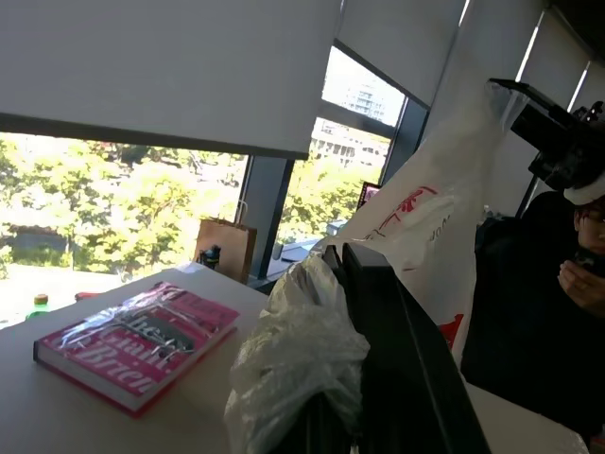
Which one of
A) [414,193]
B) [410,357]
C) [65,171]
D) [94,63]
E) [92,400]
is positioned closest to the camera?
[410,357]

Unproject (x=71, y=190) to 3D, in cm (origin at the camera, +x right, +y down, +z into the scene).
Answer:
(-58.9, -10.1, 94.4)

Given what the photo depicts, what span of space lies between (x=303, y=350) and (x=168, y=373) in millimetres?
437

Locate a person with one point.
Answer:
(586,274)

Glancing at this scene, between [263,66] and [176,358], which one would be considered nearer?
[176,358]

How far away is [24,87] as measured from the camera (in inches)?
21.02

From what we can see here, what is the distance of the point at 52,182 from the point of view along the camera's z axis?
35.75 inches

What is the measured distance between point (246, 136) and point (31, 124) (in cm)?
50.7

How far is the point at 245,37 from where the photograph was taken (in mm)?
860

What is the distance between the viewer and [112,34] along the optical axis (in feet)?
1.992

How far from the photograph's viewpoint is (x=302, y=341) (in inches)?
2.58

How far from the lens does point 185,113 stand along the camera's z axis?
31.45 inches

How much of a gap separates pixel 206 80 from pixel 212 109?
0.212 feet

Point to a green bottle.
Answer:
(38, 304)

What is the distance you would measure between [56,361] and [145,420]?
5.35 inches

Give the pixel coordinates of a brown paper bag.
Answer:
(225, 252)

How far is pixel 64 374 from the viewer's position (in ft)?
1.406

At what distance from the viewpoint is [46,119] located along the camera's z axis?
0.572 m

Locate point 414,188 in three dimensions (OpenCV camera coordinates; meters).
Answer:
(0.047, -0.017, 0.153)

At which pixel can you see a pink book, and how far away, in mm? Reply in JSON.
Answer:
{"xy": [133, 345], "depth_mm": 470}

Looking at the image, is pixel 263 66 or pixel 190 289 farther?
pixel 263 66
